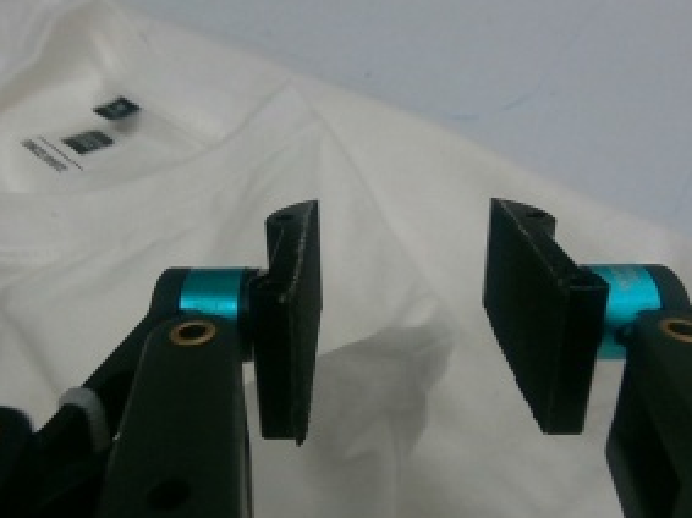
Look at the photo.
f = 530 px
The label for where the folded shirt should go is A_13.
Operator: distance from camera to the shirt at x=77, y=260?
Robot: Roughly 18.8 centimeters
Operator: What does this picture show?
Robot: A black gripper with two open jaws is held over a white shirt lying on a pale surface.
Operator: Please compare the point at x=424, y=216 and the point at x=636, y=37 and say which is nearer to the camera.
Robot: The point at x=424, y=216
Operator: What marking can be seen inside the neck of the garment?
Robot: Small dark printed label marks
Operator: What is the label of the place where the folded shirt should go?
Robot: A_13
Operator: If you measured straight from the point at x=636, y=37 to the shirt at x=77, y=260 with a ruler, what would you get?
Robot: Roughly 27.2 centimeters
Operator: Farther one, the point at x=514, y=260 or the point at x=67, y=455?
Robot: The point at x=514, y=260
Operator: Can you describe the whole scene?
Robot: A white shirt with some wrinkles is spread out on a pale, plain surface, with its neckline toward the upper left. Two black gripper jaws with shiny teal parts reach in from the lower left and right, with a gap between them. Nothing is held between the jaws.
